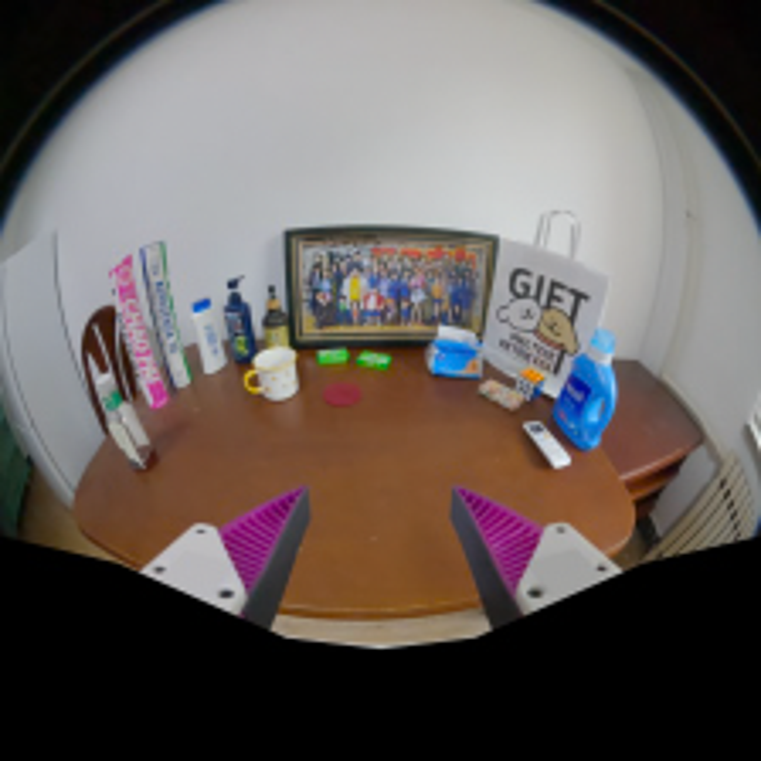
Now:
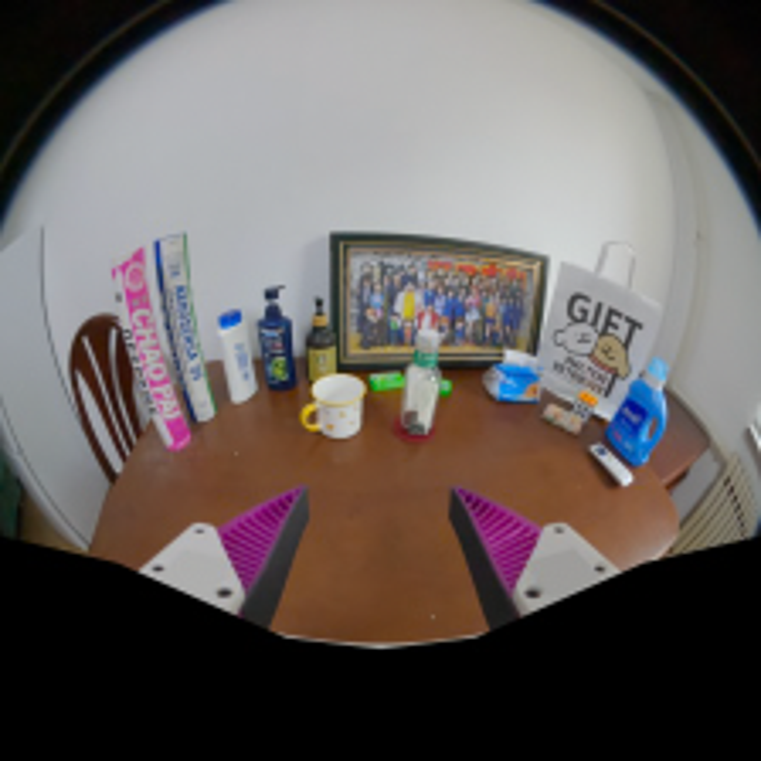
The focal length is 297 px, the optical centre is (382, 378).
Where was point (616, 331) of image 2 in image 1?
[560, 304]
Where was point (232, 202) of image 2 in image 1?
[209, 209]
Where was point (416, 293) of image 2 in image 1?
[361, 278]
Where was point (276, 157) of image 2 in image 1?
[241, 170]
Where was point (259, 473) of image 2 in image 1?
[209, 424]
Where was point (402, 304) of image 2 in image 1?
[348, 287]
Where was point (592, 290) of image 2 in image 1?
[533, 263]
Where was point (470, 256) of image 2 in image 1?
[415, 241]
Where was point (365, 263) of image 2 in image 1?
[315, 253]
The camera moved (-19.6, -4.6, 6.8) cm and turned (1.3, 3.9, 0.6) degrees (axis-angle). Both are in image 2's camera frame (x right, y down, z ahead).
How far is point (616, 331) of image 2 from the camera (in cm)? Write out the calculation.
Match in image 1: (560, 304)
Lens distortion: too large to triangulate
Estimated depth ≈ 53.6 cm
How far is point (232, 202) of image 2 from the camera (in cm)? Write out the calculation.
Match in image 1: (209, 209)
Lens distortion: too large to triangulate
Estimated depth ≈ 56.7 cm
